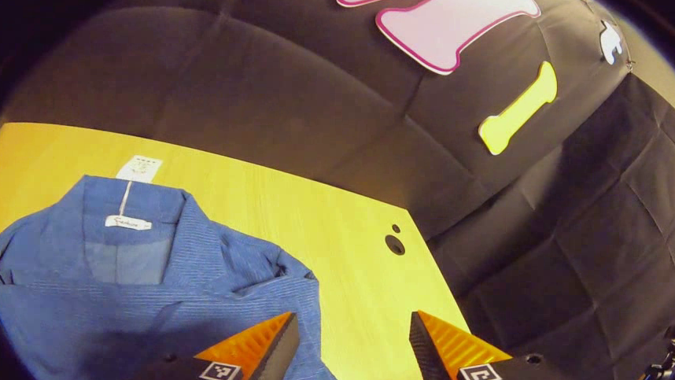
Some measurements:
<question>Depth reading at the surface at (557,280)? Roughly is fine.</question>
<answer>about 59 centimeters</answer>
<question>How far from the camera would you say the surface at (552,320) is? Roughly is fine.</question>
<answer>about 56 centimeters</answer>
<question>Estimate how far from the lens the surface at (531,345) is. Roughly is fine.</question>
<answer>about 58 centimeters</answer>
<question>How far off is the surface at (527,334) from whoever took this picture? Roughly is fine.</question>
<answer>about 61 centimeters</answer>
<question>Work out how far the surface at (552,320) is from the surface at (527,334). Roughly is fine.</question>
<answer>about 13 centimeters</answer>
